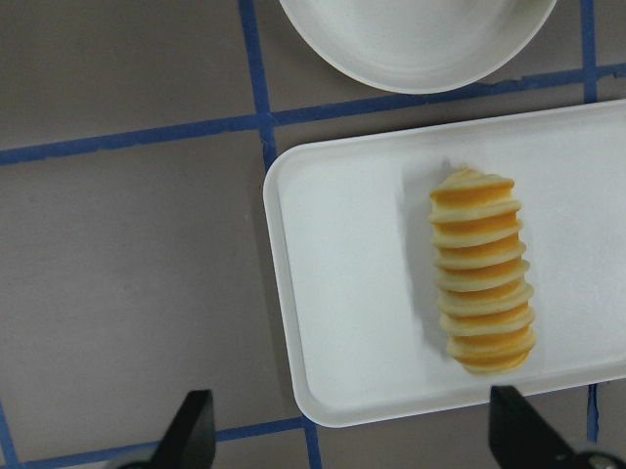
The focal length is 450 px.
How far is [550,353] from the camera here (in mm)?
371

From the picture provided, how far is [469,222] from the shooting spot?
30.3 cm

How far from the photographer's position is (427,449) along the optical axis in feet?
1.256

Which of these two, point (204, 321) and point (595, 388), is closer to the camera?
point (204, 321)

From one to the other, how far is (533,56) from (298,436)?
0.342m

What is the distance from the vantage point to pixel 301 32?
286 millimetres

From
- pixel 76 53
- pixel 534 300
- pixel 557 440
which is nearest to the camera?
pixel 557 440

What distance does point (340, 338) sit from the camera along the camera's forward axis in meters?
0.356

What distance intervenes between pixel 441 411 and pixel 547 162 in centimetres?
21.5

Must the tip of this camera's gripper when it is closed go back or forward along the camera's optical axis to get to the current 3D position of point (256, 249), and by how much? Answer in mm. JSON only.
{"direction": "forward", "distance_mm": 179}

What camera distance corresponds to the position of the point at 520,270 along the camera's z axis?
0.314 meters

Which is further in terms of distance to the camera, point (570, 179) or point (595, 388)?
point (595, 388)

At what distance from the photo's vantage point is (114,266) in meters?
0.334

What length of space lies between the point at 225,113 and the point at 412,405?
27.0cm

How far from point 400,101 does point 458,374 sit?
0.221 metres

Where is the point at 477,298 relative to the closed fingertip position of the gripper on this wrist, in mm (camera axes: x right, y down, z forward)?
(101, -13, 156)

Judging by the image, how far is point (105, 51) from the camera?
305 millimetres

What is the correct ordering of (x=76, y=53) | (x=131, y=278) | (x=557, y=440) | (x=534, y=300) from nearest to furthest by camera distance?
(x=557, y=440)
(x=76, y=53)
(x=131, y=278)
(x=534, y=300)

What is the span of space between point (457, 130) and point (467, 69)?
4.2 centimetres

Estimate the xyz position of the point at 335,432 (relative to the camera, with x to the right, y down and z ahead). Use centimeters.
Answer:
(1.7, 16.3, 37.4)

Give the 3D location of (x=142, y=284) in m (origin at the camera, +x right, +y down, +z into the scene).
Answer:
(-0.128, 0.037, 0.338)

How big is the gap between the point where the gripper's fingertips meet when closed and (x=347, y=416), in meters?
0.226

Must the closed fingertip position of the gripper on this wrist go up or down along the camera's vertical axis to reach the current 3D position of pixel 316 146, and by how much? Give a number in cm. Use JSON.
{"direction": "up", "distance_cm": 11.9}

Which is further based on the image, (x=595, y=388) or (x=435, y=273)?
(x=595, y=388)

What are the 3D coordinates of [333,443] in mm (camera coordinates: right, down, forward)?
(15, 172, 376)

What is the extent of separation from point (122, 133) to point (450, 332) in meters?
0.273

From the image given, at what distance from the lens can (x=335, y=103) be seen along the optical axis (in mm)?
322
